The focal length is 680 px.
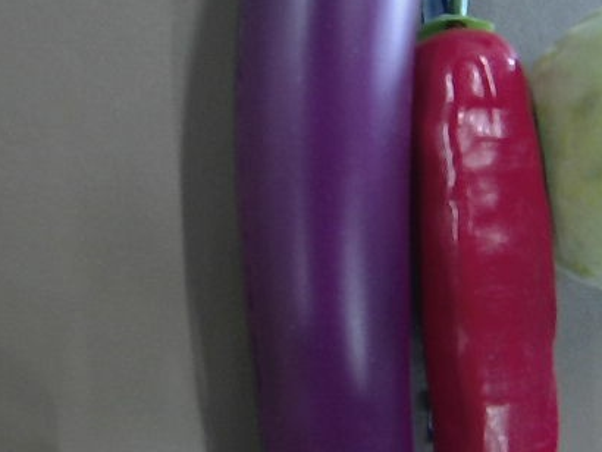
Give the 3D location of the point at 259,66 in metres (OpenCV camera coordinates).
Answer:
(-0.009, -0.036, 0.152)

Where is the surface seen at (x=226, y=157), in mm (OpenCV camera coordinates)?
(-20, -18, 179)

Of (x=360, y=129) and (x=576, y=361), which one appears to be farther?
(x=576, y=361)

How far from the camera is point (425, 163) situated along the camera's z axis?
16.2cm

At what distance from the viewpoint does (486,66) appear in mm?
165

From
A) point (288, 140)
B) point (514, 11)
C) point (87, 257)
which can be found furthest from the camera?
point (514, 11)

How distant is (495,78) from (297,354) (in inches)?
3.13

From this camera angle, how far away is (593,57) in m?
0.16

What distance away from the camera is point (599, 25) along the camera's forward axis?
0.541 ft

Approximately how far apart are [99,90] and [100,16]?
18 mm

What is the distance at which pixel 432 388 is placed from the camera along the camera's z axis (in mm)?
163

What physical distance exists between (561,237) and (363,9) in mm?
73

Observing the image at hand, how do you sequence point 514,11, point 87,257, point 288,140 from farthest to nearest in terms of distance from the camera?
point 514,11
point 87,257
point 288,140

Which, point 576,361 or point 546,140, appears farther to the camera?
point 576,361

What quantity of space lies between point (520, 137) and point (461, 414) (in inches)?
2.58

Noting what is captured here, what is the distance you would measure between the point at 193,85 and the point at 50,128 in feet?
0.12

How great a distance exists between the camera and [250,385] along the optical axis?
18.3 centimetres

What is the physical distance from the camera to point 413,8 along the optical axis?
0.16m

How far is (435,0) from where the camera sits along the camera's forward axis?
193 mm

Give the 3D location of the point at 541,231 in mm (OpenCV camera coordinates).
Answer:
(56, 1, 163)

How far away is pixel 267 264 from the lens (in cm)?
15.4

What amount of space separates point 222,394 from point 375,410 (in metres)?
0.05
